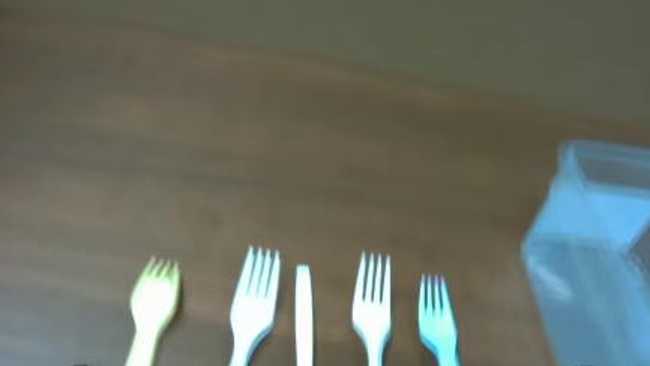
1. In this picture, how far from the camera is the point at x=105, y=77?
51.2 cm
2. Of the point at x=138, y=50 and the point at x=47, y=330, which lies nearer to the camera?
the point at x=47, y=330
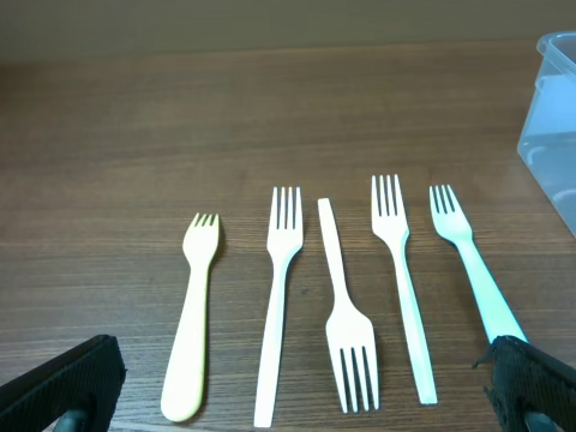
3. In this picture, how far from the camera is the point at x=71, y=142?
42.9 cm
4. Of the point at x=49, y=273 and the point at x=258, y=82, which lies nearer to the camera?
the point at x=49, y=273
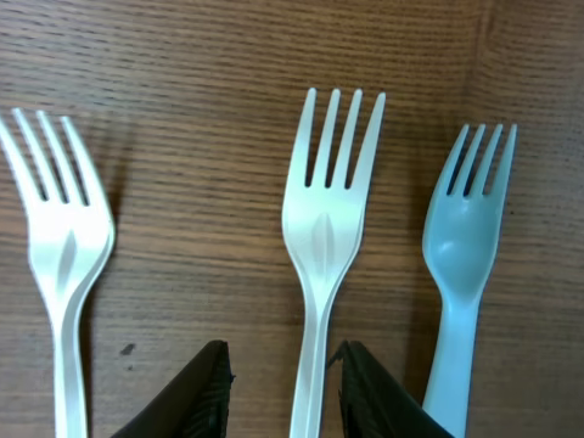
5. In this picture, how far from the camera is the point at x=279, y=330?
14.1 cm
6. Of the point at x=4, y=366 and the point at x=251, y=71, which lies nearer to the camera?
the point at x=251, y=71
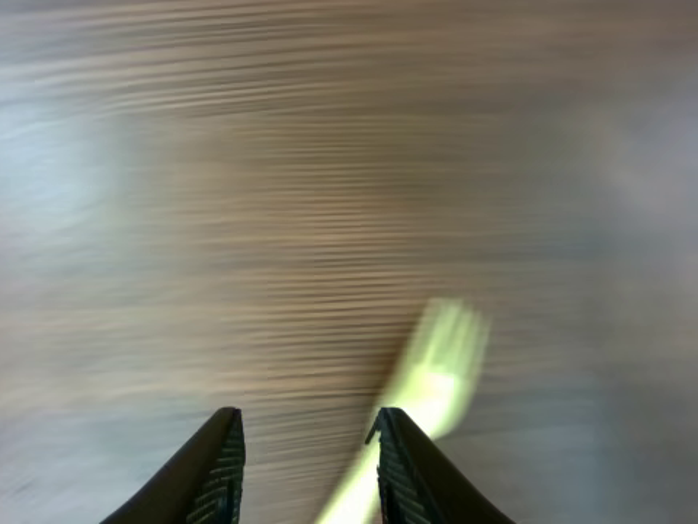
7. In this picture, how far from the camera is the point at x=182, y=296?
15.6 cm
